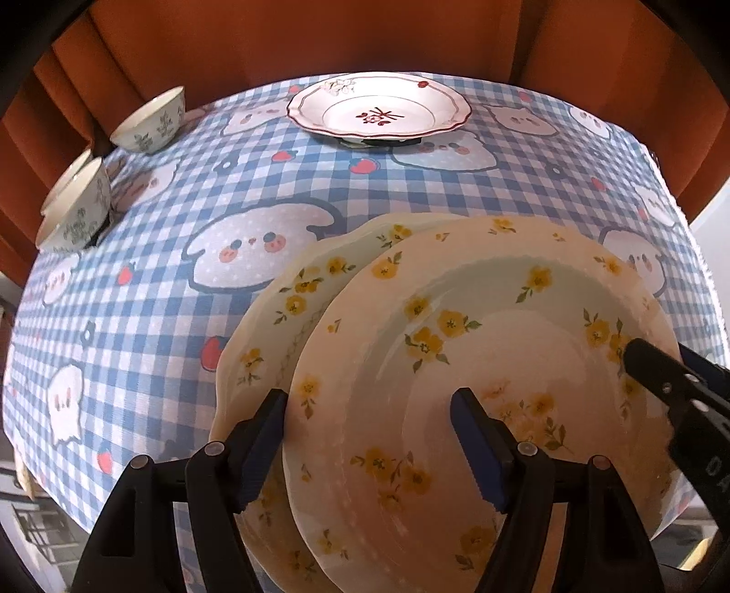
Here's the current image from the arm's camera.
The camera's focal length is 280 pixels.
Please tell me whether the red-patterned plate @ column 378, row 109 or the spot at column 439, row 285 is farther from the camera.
the red-patterned plate @ column 378, row 109
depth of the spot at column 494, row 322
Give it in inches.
5.0 in
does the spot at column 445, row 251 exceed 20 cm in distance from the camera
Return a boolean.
false
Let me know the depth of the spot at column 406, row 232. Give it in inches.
5.5 in
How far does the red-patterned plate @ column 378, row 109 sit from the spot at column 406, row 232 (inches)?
8.3 in
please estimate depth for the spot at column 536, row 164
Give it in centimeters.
21.6 cm
